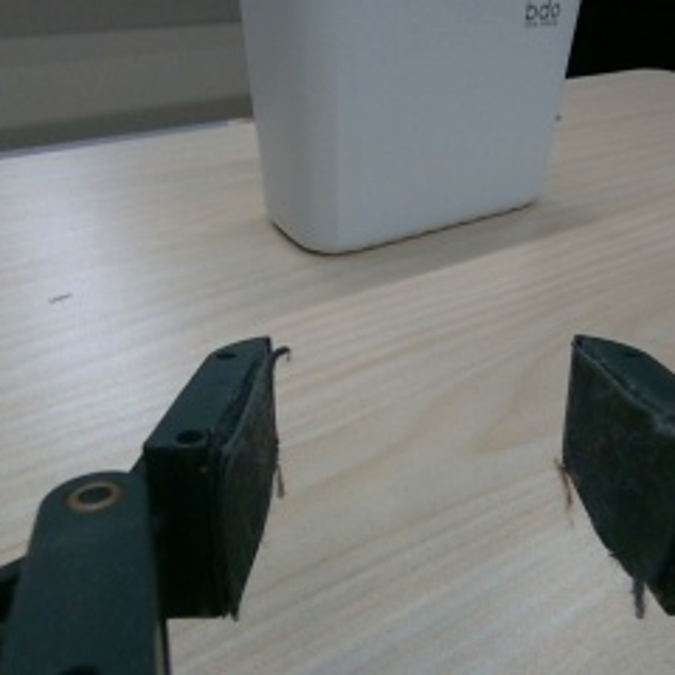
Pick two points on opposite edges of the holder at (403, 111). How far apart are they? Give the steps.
Real span ≈ 14.3 cm
Edges: (257, 126), (555, 126)
Apparent span = 555 − 257 = 298 px
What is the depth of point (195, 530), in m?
0.072
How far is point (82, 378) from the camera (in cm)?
20.3
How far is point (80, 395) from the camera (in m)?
0.196
